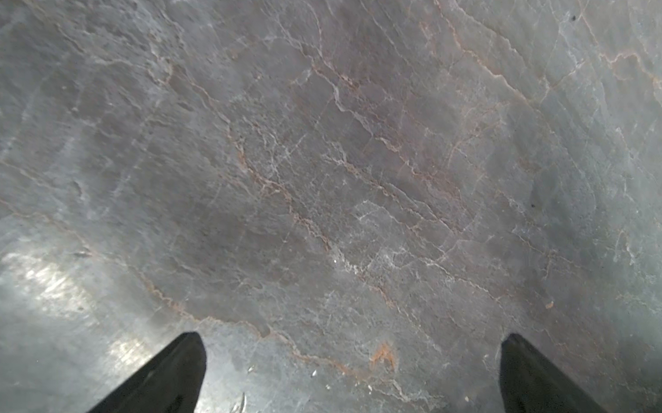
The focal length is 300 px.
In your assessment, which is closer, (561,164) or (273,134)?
(273,134)

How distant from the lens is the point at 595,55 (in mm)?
212

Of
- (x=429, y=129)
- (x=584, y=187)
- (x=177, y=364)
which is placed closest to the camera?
(x=177, y=364)

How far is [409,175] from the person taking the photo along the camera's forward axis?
167mm

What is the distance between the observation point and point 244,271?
0.14m

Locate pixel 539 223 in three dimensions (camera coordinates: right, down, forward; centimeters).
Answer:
(14.9, 1.1, 20.7)

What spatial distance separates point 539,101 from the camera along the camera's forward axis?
196 mm

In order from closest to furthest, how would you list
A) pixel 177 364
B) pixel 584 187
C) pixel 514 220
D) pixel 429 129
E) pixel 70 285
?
pixel 177 364 → pixel 70 285 → pixel 429 129 → pixel 514 220 → pixel 584 187

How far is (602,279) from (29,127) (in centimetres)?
36.4

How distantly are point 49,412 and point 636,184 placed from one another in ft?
1.31

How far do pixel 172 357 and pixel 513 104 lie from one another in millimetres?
217

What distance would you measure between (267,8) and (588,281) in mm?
291

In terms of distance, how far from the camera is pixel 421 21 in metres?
0.16

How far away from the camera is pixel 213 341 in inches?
5.56

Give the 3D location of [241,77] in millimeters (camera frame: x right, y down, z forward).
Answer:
(-40, -54, 132)

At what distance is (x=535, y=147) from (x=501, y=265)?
0.08 metres

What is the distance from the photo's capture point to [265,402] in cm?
15.3

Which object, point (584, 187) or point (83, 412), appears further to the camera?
point (584, 187)

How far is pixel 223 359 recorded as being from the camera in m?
0.14

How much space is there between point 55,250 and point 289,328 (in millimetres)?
98

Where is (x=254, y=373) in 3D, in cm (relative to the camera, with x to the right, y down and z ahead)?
(-3.5, 7.3, 14.9)

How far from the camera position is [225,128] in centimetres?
13.3

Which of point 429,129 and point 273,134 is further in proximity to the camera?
point 429,129
